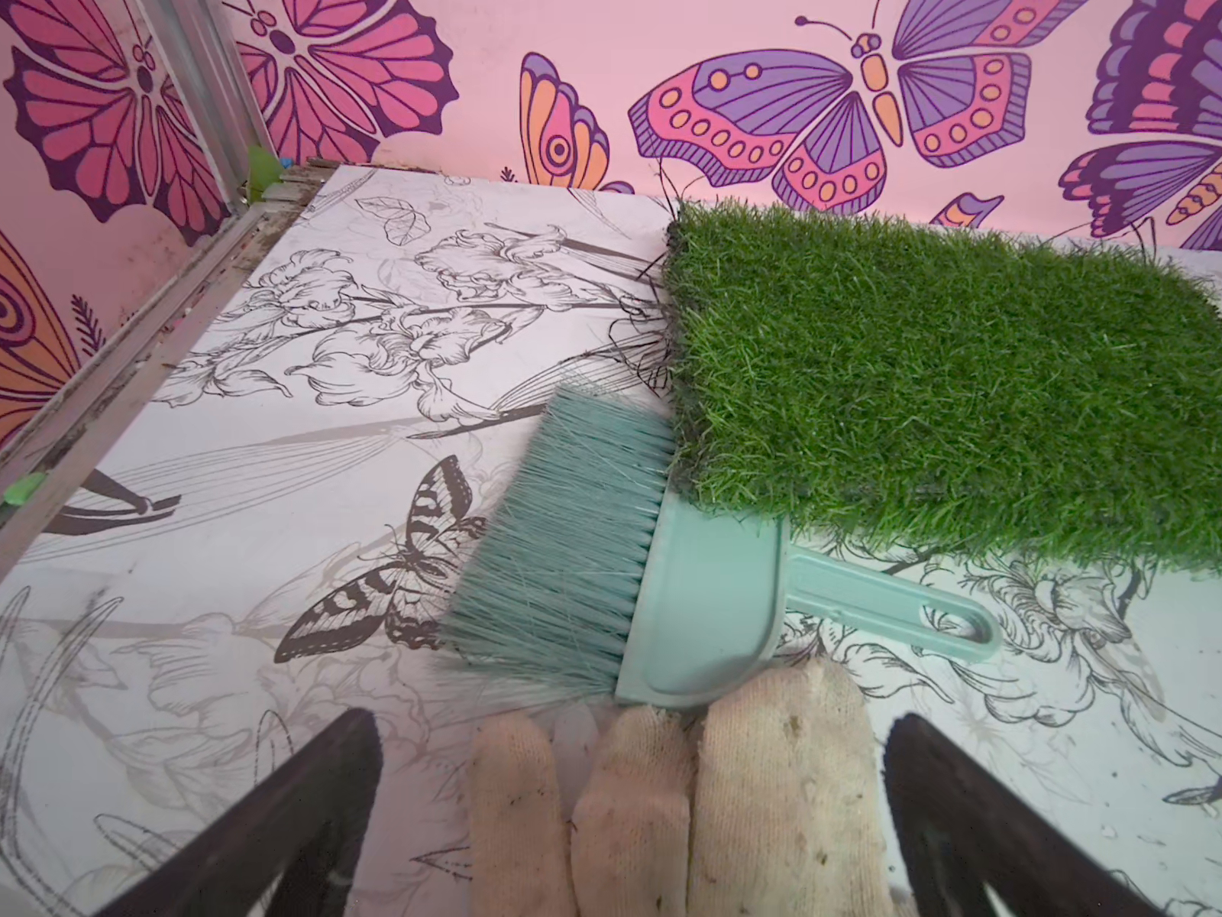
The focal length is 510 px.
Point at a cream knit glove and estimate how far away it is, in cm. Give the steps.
Position in the image: (631, 816)
Edge pixels: (574, 809), (689, 816)
Span in pixels = √((689 − 574)² + (816 − 809)²) = 115 px
Physical span ≈ 3.0 cm
Depth = focal length × physical span / span in pixels = 510 × 3.0 / 115 = 13.3 cm
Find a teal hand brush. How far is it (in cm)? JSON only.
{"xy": [625, 594], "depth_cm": 18.5}
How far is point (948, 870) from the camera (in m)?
0.08
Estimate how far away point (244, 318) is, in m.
0.27
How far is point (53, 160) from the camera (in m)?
0.28
